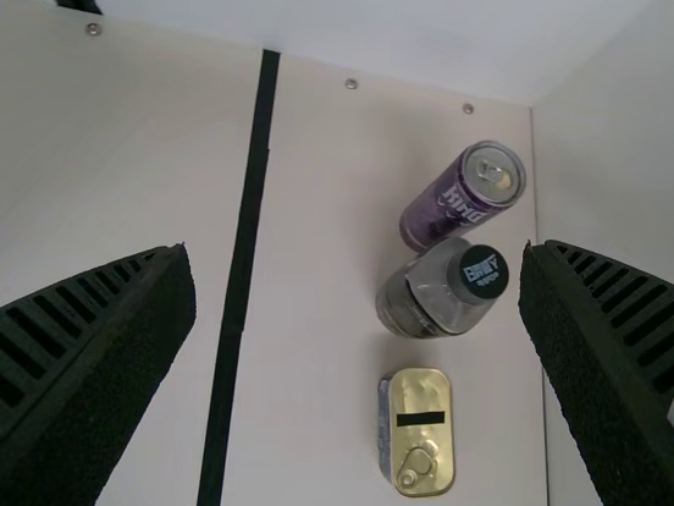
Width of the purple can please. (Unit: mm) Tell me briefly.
The purple can: about 51 mm.

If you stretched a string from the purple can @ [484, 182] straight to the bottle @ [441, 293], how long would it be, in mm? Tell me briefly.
~89 mm

